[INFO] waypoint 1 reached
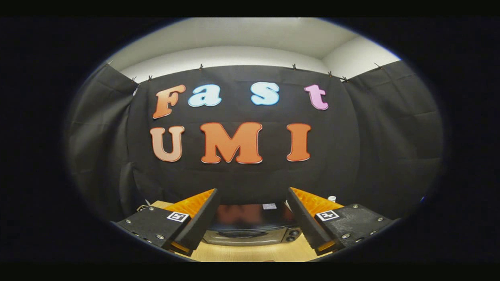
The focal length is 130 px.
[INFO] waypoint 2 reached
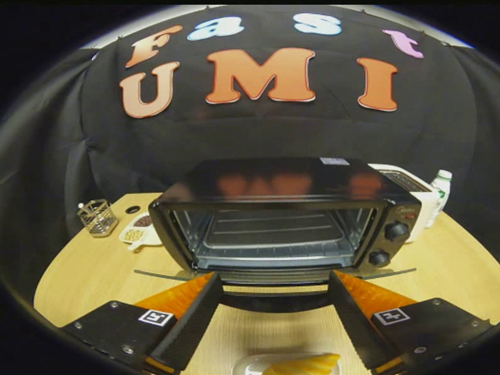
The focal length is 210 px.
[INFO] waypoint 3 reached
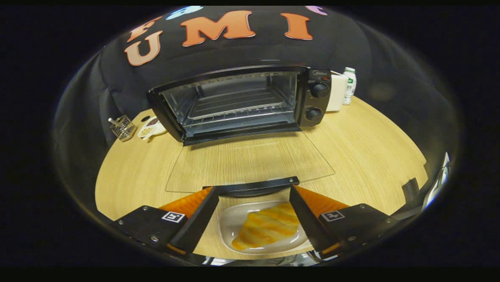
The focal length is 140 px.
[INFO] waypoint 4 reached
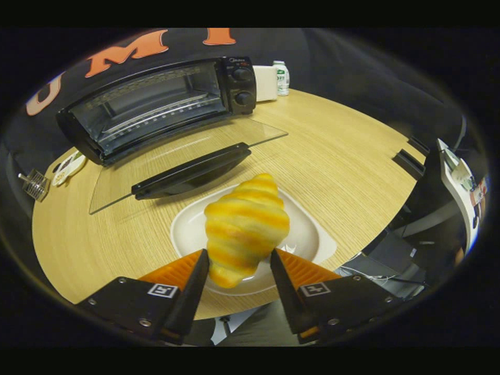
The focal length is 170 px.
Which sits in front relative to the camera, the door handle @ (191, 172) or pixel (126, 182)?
the door handle @ (191, 172)
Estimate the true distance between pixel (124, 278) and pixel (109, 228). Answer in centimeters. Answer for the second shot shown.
25.2 centimetres
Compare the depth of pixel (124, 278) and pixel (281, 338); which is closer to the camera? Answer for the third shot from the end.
pixel (281, 338)
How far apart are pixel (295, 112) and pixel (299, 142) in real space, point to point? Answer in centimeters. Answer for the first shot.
22.1 centimetres
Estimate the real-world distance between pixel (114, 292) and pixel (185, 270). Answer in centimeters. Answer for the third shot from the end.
18.2 centimetres
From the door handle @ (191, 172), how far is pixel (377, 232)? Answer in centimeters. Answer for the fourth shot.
26.1 centimetres
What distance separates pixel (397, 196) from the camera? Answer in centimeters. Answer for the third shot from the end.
23.0 centimetres
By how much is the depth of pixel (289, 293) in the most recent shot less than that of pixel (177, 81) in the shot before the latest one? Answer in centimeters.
13.9 centimetres
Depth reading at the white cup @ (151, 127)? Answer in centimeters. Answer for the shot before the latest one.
44.9 centimetres
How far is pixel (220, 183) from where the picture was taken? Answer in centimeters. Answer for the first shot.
73.9 centimetres
